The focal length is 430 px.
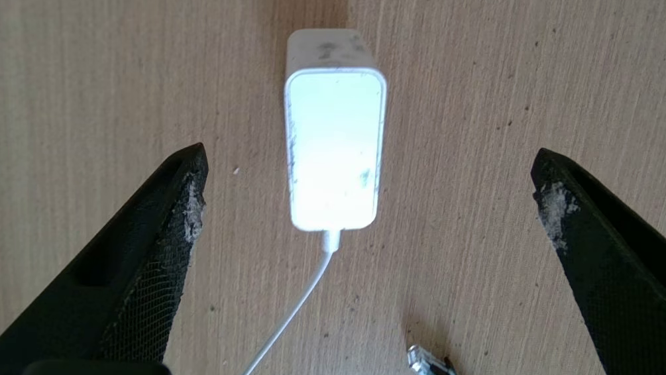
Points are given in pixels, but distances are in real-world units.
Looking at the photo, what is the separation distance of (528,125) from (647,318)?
0.507ft

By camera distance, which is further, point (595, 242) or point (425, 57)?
point (425, 57)

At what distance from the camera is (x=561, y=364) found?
24.1 cm

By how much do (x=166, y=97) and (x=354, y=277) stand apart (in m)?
0.127

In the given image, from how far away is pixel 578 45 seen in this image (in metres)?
0.198

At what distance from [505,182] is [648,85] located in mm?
77

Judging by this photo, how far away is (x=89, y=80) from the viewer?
19.4 centimetres

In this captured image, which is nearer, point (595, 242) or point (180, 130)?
point (595, 242)

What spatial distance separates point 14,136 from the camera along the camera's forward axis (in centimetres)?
19.7

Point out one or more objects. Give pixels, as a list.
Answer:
- adapter (334, 139)

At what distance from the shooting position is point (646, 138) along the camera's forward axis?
20.5cm

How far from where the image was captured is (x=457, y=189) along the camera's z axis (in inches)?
8.54

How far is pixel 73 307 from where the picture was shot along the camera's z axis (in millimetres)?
65

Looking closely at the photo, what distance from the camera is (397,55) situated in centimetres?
20.1

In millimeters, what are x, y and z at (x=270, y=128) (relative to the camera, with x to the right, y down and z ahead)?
(-30, -28, 204)

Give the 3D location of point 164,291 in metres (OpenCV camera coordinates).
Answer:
(-0.033, 0.020, 0.084)

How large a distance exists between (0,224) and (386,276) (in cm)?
18.9
